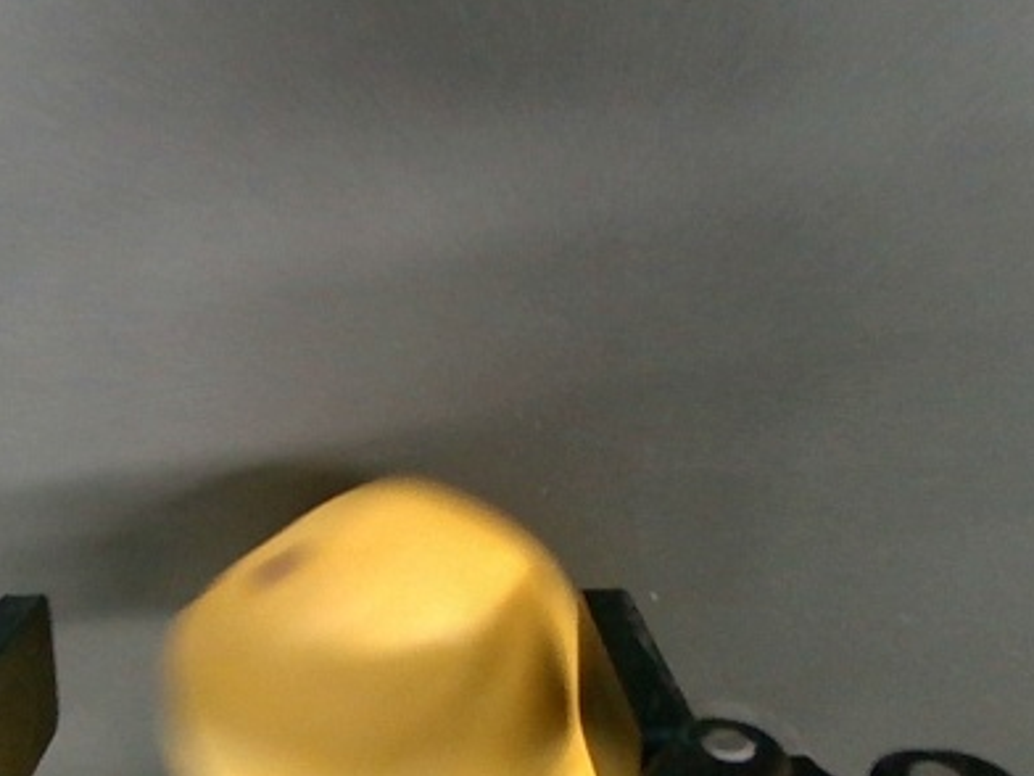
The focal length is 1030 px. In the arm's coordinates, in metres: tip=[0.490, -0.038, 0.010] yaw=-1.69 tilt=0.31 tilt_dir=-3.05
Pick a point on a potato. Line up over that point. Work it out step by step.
Potato: at (375, 698)
Spot straight below the gripper: (318, 669)
Gap right in the picture ≈ 0.009 m
Gap up in the picture ≈ 0.011 m (as if seen from straight overhead; perspective puts the point's pixel below the landing spot)
Picture right, in the arm's axes = (cos(yaw), sin(yaw)) = (cos(-1.69), sin(-1.69)) = (-0.119, -0.993)
Picture up, in the arm's axes = (-sin(yaw), cos(yaw)) = (0.993, -0.119)
Move = gap right · picture right + gap up · picture up = 0.009 · (-0.119, -0.993) + 0.011 · (0.993, -0.119) = (0.010, -0.010) m
Target = tip + move = (0.490, -0.038) + (0.010, -0.010) = (0.500, -0.048) m
Length of the move = √(0.010² + (-0.010)²) = 0.014 m
Already lined up (within 0.02 m)? 0.014 < 0.02, so yes
